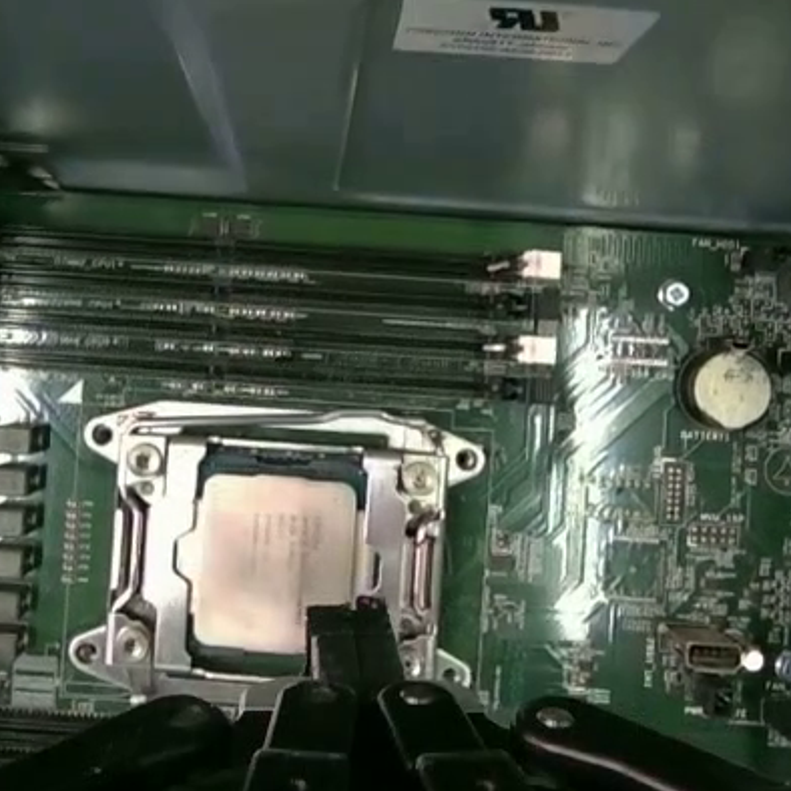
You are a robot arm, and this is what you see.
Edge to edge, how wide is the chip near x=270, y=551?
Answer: 4.4 centimetres
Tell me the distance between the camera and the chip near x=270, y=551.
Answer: 19.7 centimetres
